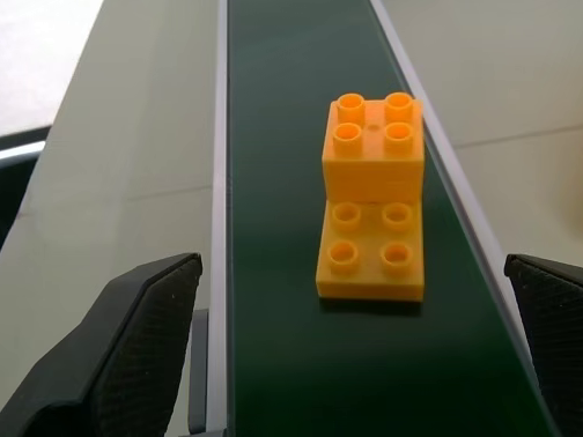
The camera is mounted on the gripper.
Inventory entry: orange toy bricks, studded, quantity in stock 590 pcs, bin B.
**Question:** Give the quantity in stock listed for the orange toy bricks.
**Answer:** 590 pcs

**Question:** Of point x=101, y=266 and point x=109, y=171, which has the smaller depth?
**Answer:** point x=101, y=266

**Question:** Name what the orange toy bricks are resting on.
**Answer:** A dark green strip

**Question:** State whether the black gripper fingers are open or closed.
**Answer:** The gripper fingers are open.

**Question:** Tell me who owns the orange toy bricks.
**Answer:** I can't tell from the photo who owns the bricks.

